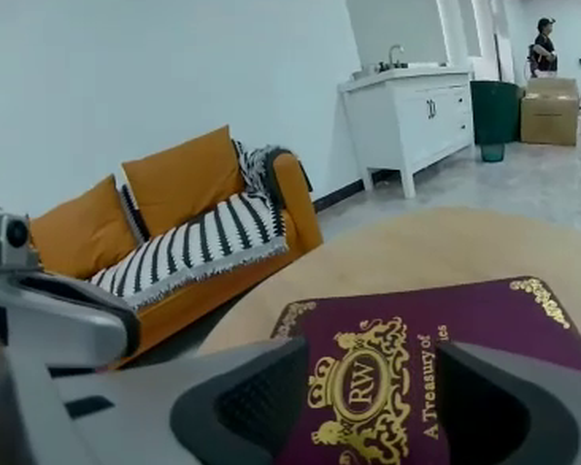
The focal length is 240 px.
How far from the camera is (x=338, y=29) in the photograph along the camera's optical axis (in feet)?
4.439

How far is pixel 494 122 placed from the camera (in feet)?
5.226

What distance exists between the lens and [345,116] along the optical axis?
5.142 ft

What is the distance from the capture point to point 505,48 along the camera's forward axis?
7.183 ft

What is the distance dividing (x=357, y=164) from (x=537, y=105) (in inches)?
74.77

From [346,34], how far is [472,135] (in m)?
1.309

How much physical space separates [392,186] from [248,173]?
1105 millimetres

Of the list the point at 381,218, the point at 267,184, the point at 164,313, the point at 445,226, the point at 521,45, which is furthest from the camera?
the point at 521,45

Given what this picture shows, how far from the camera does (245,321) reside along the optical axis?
29.2 cm

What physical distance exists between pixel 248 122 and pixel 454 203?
1.298 meters

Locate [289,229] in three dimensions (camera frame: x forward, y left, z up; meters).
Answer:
(0.873, 0.004, 0.011)

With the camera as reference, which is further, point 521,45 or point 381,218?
point 521,45

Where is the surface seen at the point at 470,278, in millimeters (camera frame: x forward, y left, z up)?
(200, -185, -51)

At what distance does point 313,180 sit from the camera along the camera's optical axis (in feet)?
5.324

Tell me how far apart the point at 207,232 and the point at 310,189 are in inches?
16.38

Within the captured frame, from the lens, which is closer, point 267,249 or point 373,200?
point 267,249

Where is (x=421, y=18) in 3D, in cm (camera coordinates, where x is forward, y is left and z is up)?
(169.3, -117.0, 226.2)

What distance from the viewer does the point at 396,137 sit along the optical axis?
1253 mm

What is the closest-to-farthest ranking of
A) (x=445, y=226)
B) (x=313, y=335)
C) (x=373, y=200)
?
(x=313, y=335), (x=445, y=226), (x=373, y=200)

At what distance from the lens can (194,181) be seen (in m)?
1.121

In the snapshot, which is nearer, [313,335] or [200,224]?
[313,335]

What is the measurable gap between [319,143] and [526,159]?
168.7 cm

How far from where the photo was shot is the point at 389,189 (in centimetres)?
162.1
